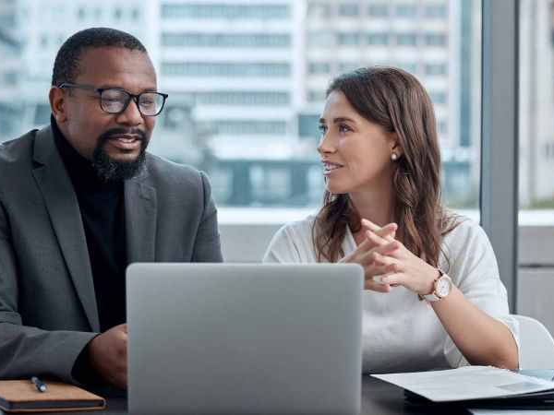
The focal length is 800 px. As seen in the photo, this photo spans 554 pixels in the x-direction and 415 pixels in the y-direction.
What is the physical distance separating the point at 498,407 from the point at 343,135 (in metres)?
1.07

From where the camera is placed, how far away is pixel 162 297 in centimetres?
131

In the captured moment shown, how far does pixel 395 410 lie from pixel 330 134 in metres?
1.05

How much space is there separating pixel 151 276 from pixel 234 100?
186 centimetres

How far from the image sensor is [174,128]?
10.0ft

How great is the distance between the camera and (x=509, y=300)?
2.98 metres

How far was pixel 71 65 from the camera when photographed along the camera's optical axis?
222 centimetres

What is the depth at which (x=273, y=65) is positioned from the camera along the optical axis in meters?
3.09

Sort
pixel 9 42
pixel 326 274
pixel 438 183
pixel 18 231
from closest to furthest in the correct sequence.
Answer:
pixel 326 274 → pixel 18 231 → pixel 438 183 → pixel 9 42

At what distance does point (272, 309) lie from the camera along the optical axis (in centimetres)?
131

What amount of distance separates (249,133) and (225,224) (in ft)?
1.21

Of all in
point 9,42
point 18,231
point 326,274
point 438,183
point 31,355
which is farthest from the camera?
point 9,42

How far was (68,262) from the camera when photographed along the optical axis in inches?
81.0

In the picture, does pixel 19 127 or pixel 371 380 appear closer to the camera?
pixel 371 380

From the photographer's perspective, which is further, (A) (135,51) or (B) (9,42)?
(B) (9,42)

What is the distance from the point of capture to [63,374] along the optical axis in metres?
1.62

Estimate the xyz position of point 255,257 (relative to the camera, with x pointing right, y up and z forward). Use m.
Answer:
(-0.09, -0.20, 3.13)

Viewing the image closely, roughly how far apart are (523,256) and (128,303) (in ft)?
6.99

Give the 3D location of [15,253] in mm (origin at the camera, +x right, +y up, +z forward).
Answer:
(-687, -120, 2063)

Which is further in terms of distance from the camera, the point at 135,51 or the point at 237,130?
the point at 237,130

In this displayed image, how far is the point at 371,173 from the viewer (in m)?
2.33

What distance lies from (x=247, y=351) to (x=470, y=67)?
2067 mm

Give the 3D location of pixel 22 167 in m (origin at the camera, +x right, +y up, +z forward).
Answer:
(-0.69, 0.11, 2.14)
